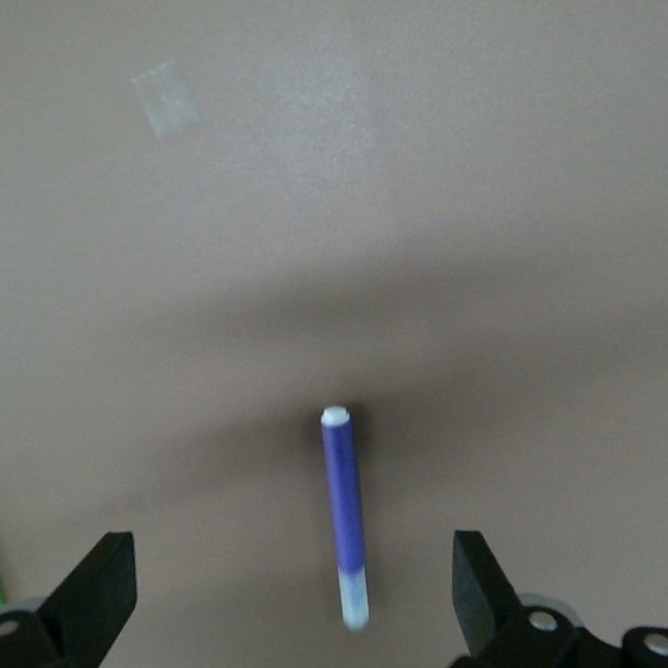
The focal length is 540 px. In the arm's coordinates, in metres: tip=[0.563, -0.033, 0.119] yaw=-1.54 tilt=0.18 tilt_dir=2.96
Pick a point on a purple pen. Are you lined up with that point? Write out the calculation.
Purple pen: pixel (334, 418)
Spot straight below the gripper: (317, 393)
Offset right in the picture: about 0.010 m
Offset up in the picture: about -0.010 m
Picture right, in the arm's axes = (cos(yaw), sin(yaw)) = (cos(-1.54), sin(-1.54)) = (0.031, -1.000)
Picture up, in the arm's axes = (-sin(yaw), cos(yaw)) = (1.000, 0.031)
Move = offset right * picture right + offset up * picture up = 0.010 * (0.031, -1.000) + (-0.010) * (1.000, 0.031) = (-0.010, -0.010) m
New position = tip + move = (0.563, -0.033) + (-0.010, -0.010) = (0.553, -0.043) m
Distance to move = sqrt((-0.010)^2 + (-0.010)^2) = 0.014 m
Lined up (within 0.02 m)? 0.014 < 0.02, so yes
